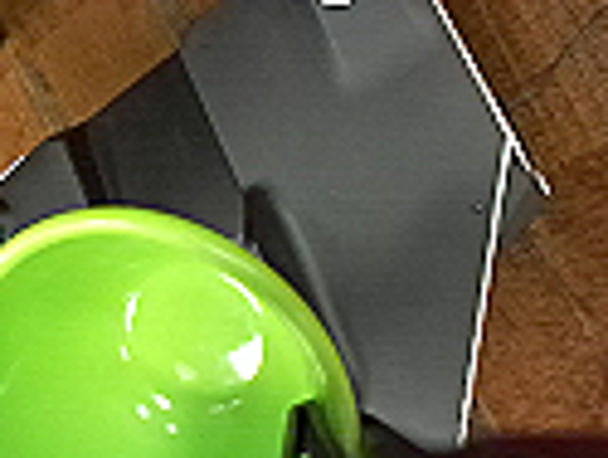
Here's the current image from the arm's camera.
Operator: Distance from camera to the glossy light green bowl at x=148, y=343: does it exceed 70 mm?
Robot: yes
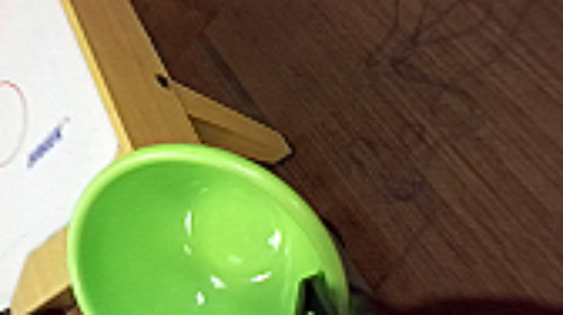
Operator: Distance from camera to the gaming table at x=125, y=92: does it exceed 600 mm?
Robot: no
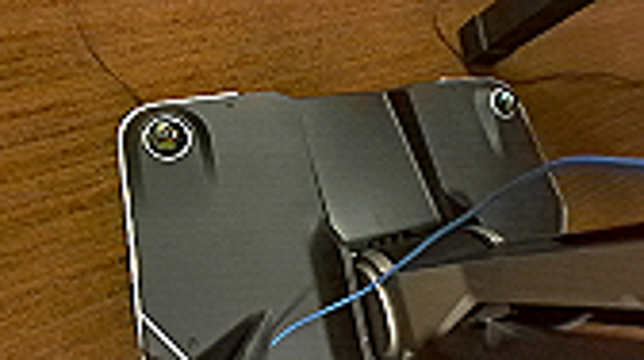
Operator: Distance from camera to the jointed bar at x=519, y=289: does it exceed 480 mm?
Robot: no
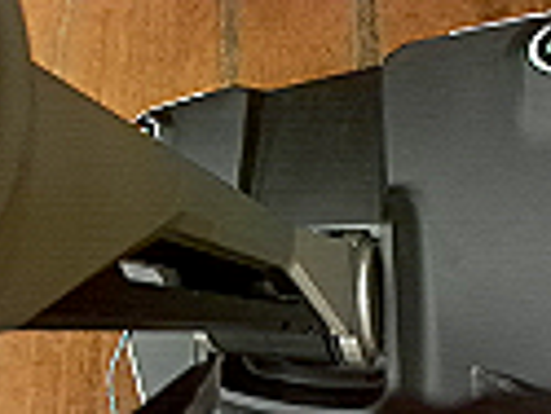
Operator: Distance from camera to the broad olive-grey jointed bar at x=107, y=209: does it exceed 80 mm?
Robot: yes
